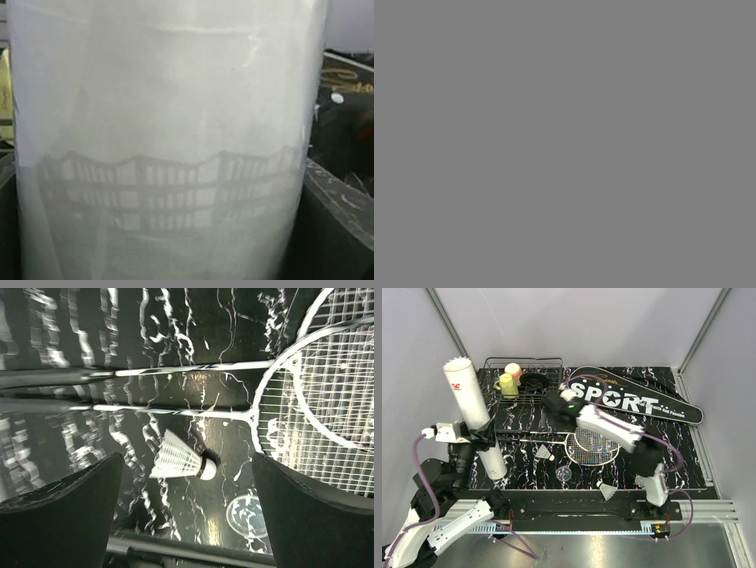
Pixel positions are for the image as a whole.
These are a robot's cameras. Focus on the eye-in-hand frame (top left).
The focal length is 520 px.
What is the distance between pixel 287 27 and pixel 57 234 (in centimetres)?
5.5

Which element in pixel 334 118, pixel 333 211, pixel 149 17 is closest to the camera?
pixel 149 17

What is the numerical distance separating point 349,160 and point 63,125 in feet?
1.024

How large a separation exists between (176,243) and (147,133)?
0.021 m

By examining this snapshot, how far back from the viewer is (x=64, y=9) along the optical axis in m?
0.078

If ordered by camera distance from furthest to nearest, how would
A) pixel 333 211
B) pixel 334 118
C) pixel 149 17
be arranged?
1. pixel 334 118
2. pixel 333 211
3. pixel 149 17

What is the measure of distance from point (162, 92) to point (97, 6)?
1.7cm

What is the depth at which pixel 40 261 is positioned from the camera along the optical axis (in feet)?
0.335

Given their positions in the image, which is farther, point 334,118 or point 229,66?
point 334,118

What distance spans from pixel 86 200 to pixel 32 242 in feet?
0.068

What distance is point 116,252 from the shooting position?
0.303 feet

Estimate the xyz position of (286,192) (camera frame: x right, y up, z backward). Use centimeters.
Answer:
(1.9, -1.0, -10.3)

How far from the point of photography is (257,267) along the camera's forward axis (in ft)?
0.339

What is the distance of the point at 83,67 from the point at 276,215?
47 millimetres

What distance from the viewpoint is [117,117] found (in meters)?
0.082

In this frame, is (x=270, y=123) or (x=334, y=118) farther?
(x=334, y=118)

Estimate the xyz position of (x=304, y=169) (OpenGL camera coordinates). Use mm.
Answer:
(26, -6, -117)

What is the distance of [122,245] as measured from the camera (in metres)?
0.092

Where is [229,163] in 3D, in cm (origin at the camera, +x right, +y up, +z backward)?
(0.7, -0.4, -8.9)

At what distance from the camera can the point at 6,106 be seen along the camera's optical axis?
1.981 feet

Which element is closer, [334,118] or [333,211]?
[333,211]

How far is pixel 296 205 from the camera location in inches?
4.43

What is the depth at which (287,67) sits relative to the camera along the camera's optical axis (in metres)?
0.089
